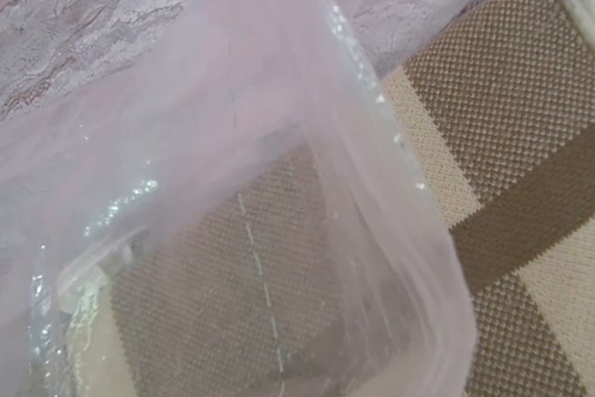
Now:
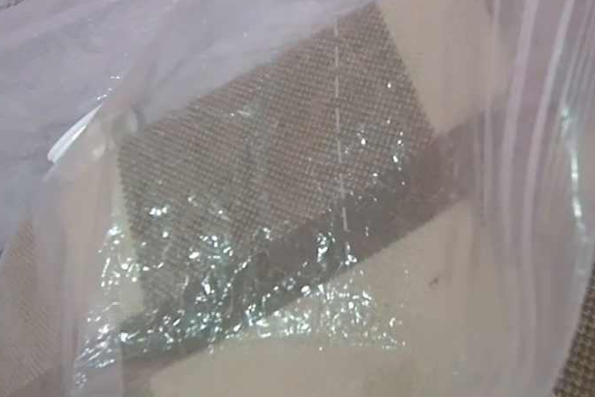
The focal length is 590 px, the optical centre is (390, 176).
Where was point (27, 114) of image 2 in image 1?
[33, 222]
